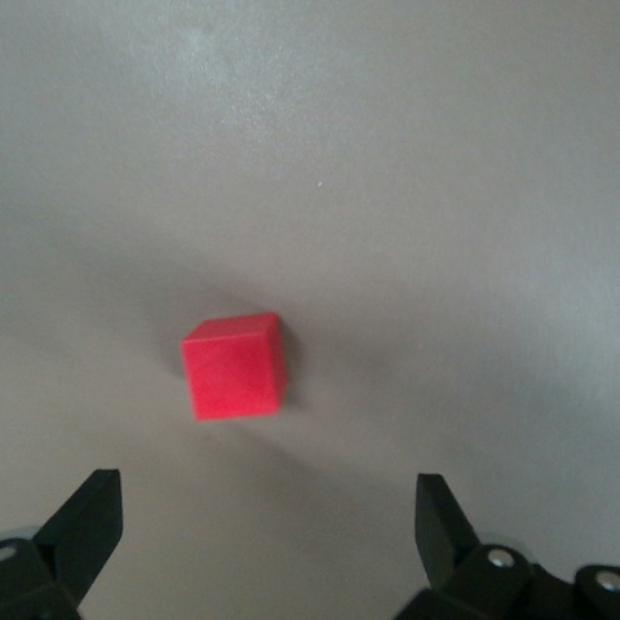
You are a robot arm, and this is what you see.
how far ahead of the gripper tips is the red cube along its axis
[cm] Answer: 2.1 cm
Operator question: how far should I jog the arm left/right and up/down to center on the red cube? [cm] Answer: 1.4 cm to the left and 4.6 cm up
